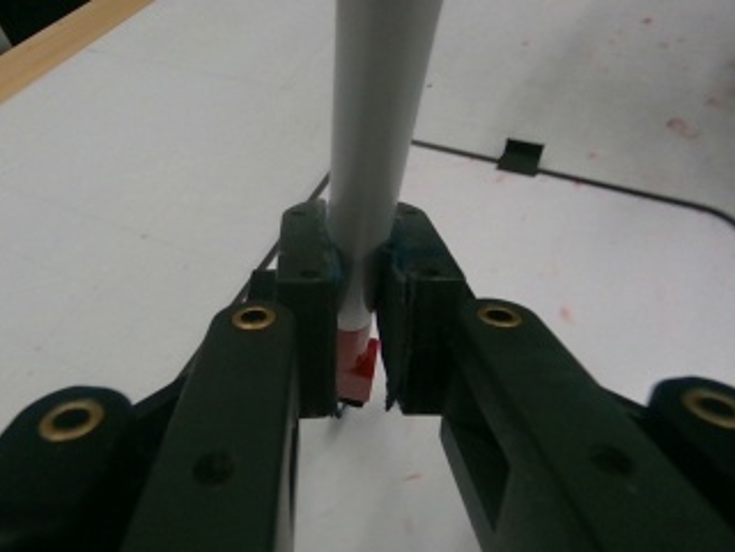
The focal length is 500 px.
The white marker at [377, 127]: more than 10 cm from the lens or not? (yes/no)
No.
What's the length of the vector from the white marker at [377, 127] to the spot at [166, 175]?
18.4 cm.
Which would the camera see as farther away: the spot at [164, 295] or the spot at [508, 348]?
The spot at [164, 295].
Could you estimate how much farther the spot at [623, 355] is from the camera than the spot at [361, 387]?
4.6 cm.
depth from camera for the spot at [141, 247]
19.9 cm.
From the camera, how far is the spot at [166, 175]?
22.8 cm.
